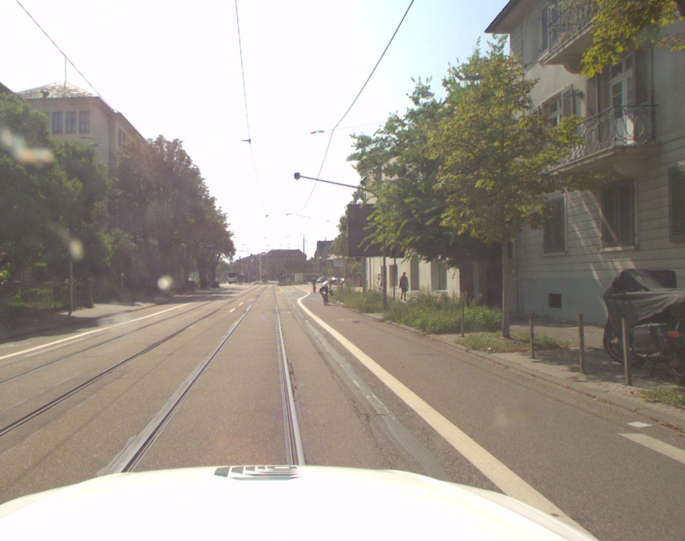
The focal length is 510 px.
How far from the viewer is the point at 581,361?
31.9ft

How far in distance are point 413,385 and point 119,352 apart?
21.4ft

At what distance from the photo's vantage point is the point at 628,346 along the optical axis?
764cm

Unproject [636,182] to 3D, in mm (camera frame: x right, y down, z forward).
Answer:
(7110, -2172, 14290)

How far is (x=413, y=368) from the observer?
8.98m

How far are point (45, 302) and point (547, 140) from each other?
24.2 meters

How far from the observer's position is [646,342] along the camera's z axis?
7.49m

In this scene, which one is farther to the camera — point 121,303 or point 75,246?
point 121,303

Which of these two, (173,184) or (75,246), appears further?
(173,184)

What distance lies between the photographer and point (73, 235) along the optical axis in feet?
70.8

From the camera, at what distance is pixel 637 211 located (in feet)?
46.8

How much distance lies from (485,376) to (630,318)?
216 centimetres

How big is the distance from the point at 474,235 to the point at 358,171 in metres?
11.8

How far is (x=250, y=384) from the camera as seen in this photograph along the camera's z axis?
7276mm

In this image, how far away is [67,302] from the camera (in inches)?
971

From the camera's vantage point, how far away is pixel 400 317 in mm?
18174

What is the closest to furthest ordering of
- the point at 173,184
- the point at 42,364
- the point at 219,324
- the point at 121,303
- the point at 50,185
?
1. the point at 42,364
2. the point at 219,324
3. the point at 50,185
4. the point at 121,303
5. the point at 173,184

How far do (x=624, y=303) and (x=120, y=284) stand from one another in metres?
33.5

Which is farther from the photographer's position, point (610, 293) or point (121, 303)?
point (121, 303)

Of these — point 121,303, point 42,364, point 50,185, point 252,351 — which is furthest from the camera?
point 121,303

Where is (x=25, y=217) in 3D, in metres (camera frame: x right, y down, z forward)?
(-11.95, -2.00, 17.18)

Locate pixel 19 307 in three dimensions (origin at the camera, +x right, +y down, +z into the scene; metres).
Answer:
(-15.01, 1.69, 21.03)

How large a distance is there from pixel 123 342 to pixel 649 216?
13282mm
